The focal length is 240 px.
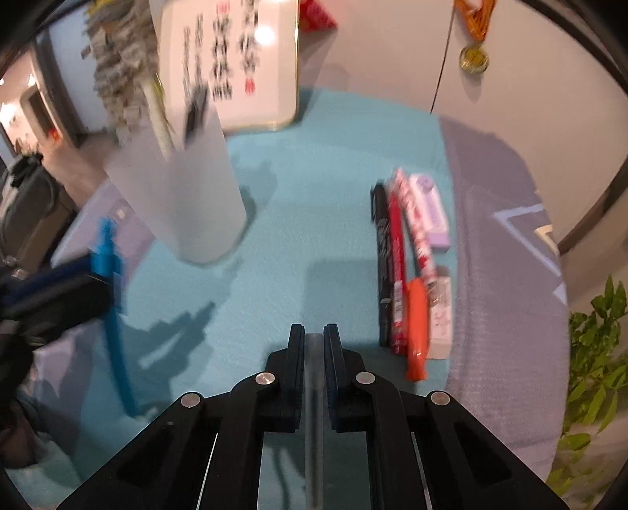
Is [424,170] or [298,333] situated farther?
[424,170]

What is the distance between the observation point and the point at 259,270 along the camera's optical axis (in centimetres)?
16.8

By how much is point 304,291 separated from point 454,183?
0.618ft

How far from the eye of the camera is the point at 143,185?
98 mm

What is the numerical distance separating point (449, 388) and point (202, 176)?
194mm

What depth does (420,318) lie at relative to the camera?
0.136 m

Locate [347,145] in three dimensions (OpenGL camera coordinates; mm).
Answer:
(36, 119, -244)

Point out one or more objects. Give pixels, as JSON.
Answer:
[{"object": "clear pen", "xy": [314, 433]}]

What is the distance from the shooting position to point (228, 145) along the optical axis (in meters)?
0.252

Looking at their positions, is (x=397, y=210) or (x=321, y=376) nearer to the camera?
(x=321, y=376)

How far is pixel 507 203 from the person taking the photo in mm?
203

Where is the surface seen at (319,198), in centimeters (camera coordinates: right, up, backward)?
(0.5, 4.8, -20.2)

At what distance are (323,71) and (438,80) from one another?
263 millimetres

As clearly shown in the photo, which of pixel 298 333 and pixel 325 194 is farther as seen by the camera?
pixel 325 194

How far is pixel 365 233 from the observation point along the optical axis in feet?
0.599

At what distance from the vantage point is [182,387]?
0.402 ft

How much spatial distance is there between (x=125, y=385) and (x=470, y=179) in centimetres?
37.1

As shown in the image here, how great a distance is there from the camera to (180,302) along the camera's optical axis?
0.508 feet
